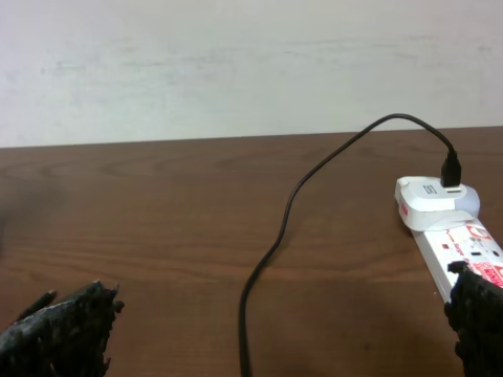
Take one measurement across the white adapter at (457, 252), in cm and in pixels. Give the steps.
Actual span ≈ 6.4 cm
Edge pixels: (429, 270), (488, 234)
Span in pixels = √((488 − 429)² + (270 − 234)²) = 69 px
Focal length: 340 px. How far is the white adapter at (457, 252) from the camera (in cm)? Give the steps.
Distance = focal length × actual span ÷ span in pixels = 340 × 6.4 ÷ 69 = 31.5 cm
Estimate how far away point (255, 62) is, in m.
0.553
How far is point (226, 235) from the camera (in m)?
0.387
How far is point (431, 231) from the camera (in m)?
0.324
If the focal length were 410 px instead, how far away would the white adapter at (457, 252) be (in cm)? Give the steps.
Distance = focal length × actual span ÷ span in pixels = 410 × 6.4 ÷ 69 = 38.0 cm
